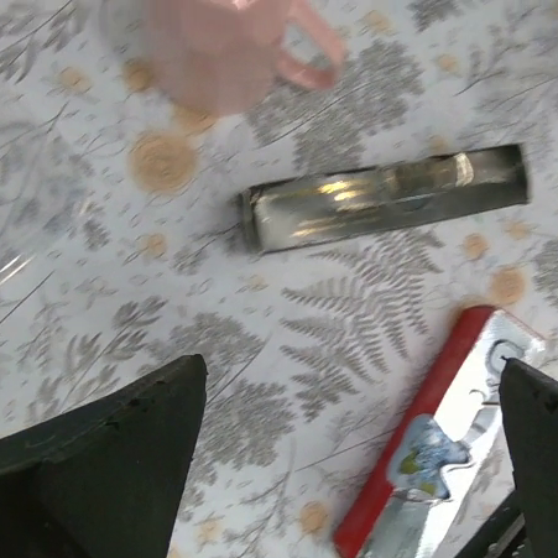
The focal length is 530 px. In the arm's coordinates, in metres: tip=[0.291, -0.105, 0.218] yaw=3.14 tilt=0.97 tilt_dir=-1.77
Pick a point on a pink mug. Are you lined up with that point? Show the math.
Pink mug: at (220, 56)
Where the gripper would land if it went straight down: (264, 351)
Gap right in the image ≈ -0.034 m
Gap up in the image ≈ 0.151 m
Image right, in the arm's axes = (cos(yaw), sin(yaw)) = (cos(3.14), sin(3.14)) = (-1.000, 0.002)
Image up, in the arm's axes = (-sin(yaw), cos(yaw)) = (-0.002, -1.000)
Move = gap right * image right + gap up * image up = -0.034 * (-1.000, 0.002) + 0.151 * (-0.002, -1.000) = (0.034, -0.151) m
Target = tip + move = (0.291, -0.105) + (0.034, -0.151) = (0.325, -0.256) m
Length of the move = sqrt(0.034^2 + (-0.151)^2) = 0.155 m
Lined up (within 0.02 m)? 0.155 >= 0.02, so no
